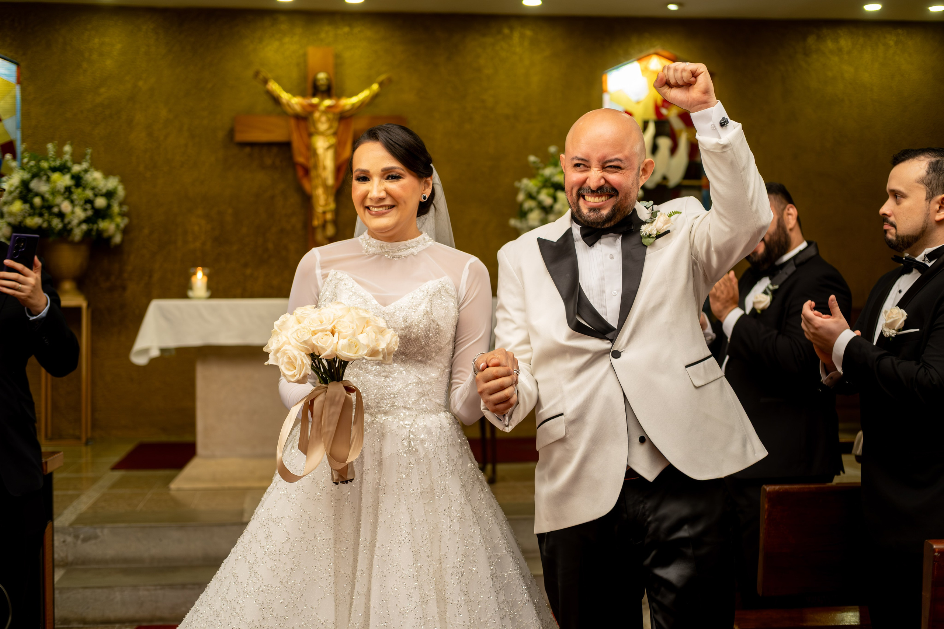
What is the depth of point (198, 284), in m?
7.59
